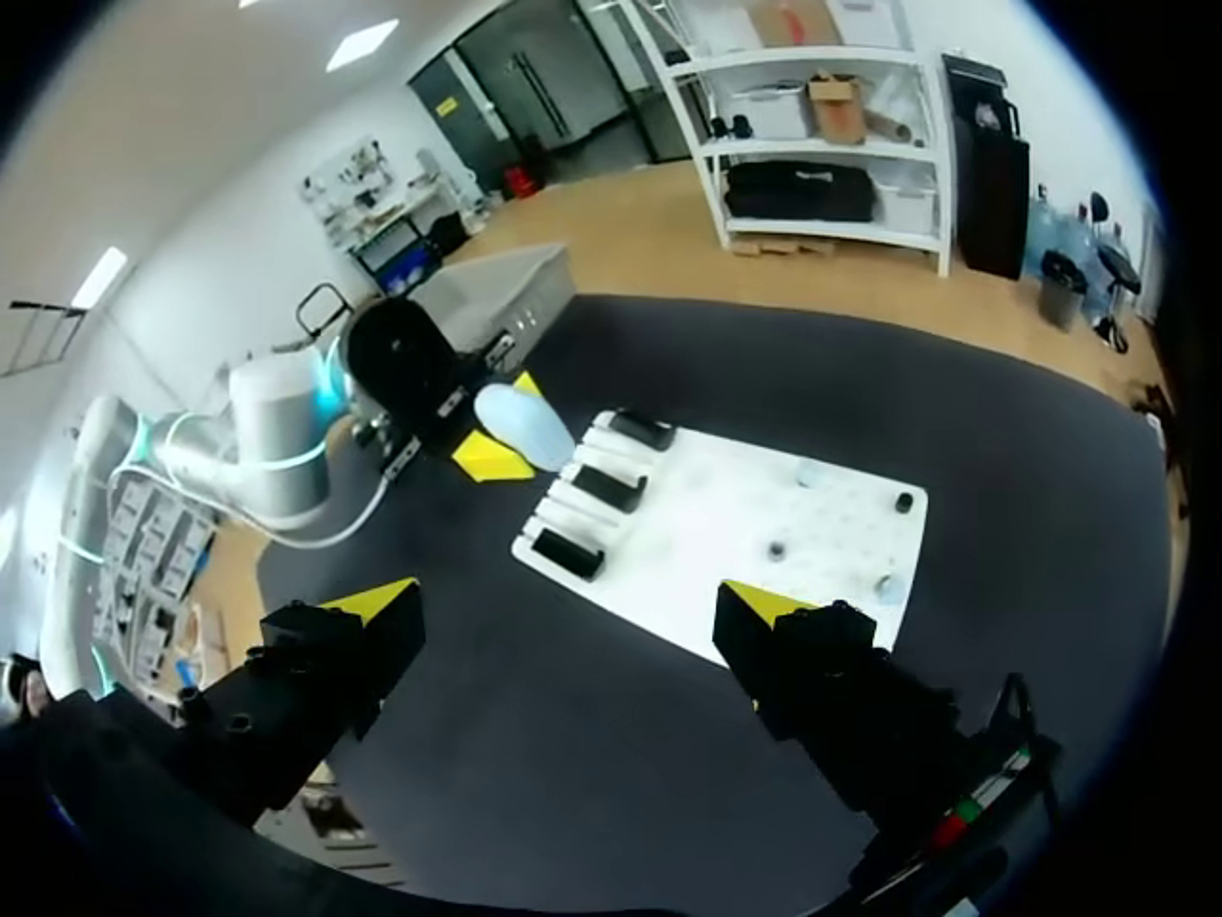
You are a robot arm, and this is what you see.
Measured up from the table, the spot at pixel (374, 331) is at 20.3 cm.
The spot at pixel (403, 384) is 16.3 cm above the table.
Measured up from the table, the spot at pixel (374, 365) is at 18.7 cm.
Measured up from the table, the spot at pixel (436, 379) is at 14.7 cm.
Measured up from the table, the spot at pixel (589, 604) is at 0.0 cm.
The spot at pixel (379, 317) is 20.7 cm above the table.
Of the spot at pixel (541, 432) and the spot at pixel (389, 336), the spot at pixel (389, 336) is higher.
